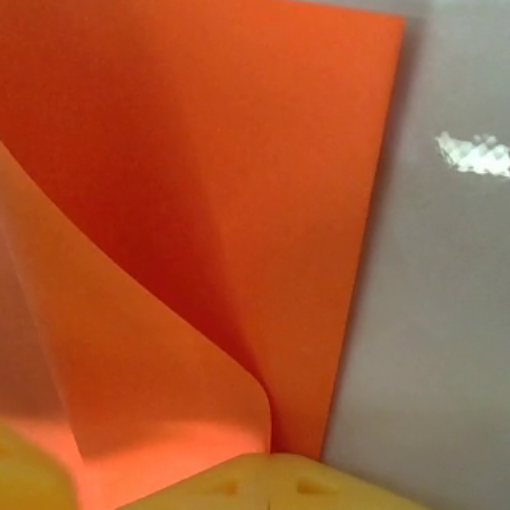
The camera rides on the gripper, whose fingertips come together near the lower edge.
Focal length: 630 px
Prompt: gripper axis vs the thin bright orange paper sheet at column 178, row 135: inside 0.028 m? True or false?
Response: False.

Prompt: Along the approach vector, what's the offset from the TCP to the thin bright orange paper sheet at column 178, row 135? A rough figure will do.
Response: 0.02 m.

